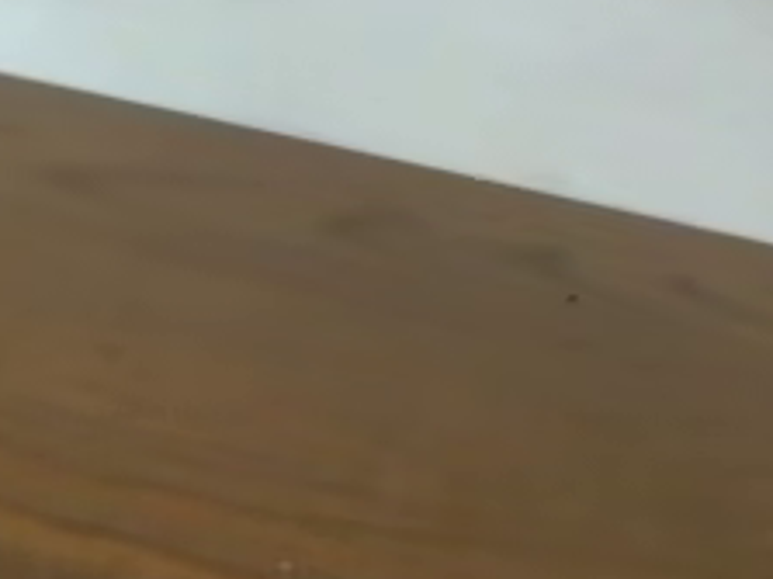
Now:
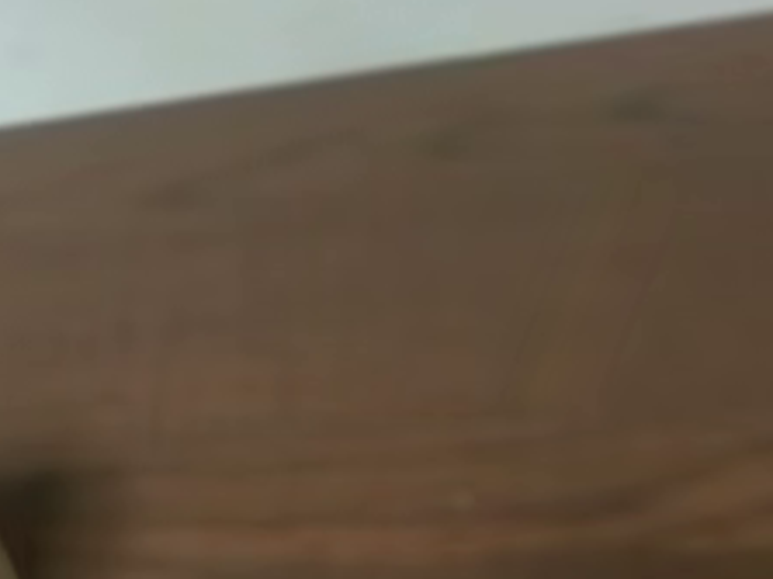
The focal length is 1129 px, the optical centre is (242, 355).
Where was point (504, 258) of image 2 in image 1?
[384, 350]
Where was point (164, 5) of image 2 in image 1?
out of view
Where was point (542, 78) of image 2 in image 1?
[460, 203]
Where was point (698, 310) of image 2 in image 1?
[558, 459]
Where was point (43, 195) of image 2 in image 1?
out of view
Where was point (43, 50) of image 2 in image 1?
out of view
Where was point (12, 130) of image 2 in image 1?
out of view
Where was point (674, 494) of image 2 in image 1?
out of view
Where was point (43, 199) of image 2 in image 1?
out of view
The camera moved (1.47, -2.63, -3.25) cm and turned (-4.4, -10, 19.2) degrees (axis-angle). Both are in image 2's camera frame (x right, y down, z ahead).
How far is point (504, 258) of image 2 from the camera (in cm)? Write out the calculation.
Same point in image 1: (384, 350)
Lens distortion: small
Without the rotation = (384, 350) rotated by (4.4, 10, -19.2) degrees = (563, 180)
Disparity in y = 180 − 258 = -78 px
Pixels from centre = 180 − 355 = -175 px
Depth = (focal length × move down − pixels from centre × move ahead) / disparity = (1129 × (-2.63) − (-175) × (-3.25)) / (-78) = (-2969.27 − 568.75) / (-78) = -3538.02 / (-78) = 45.4 cm
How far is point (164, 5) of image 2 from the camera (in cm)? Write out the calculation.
Same point in image 1: out of view, so can't triangulate
Depth ≈ 59.9 cm
